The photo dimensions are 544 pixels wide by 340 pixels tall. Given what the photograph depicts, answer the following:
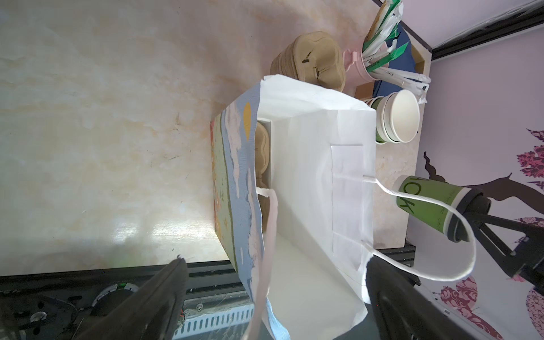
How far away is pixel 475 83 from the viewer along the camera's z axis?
67.5 cm

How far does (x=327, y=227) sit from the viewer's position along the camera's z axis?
24.6 centimetres

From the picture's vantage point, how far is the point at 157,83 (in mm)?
326

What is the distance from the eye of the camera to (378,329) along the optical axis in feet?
0.281

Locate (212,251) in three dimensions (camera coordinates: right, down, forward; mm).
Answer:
(-126, 168, 387)

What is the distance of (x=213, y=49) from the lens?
1.199 ft

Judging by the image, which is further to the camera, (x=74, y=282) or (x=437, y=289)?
(x=437, y=289)

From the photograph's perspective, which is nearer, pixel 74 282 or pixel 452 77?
pixel 74 282

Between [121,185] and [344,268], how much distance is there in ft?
1.170

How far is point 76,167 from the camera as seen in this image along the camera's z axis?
0.938 ft

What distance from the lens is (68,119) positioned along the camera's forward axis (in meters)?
0.278

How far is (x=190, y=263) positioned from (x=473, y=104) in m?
0.996

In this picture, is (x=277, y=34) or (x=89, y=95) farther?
(x=277, y=34)

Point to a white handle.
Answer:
(272,214)

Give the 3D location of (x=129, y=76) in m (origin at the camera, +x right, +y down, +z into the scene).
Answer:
(-0.234, -0.132, 0.308)

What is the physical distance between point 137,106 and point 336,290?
39.1 cm

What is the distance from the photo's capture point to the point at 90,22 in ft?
0.927

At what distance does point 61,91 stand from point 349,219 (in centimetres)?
42.7
